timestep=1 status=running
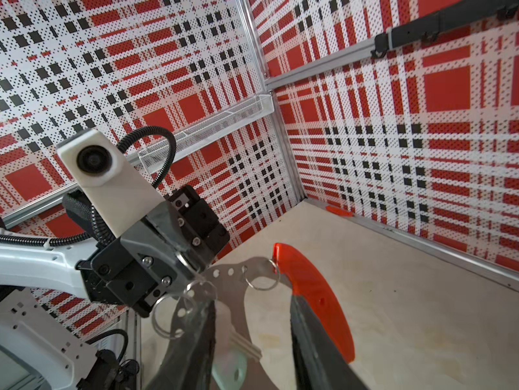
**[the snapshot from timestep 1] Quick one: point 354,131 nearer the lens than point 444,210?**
No.

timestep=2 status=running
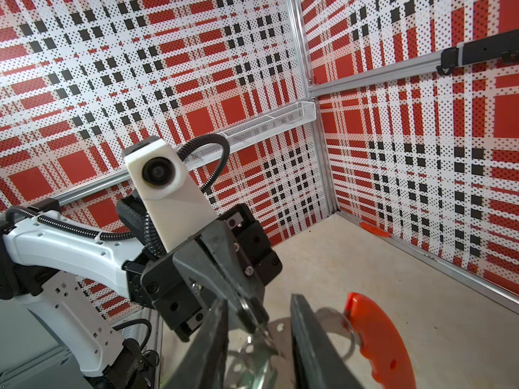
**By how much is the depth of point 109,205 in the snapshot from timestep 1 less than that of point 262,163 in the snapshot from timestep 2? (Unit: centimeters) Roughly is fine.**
64 cm.

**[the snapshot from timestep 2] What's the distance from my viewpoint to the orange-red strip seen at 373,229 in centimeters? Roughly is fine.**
76 cm.

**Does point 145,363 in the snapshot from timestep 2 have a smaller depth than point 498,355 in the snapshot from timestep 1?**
No.

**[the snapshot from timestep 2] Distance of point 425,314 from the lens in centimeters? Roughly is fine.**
47 cm.

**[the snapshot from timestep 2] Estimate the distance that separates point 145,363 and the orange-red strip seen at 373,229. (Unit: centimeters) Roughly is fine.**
74 cm.

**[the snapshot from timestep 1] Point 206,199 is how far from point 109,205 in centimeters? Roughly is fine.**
64 cm.

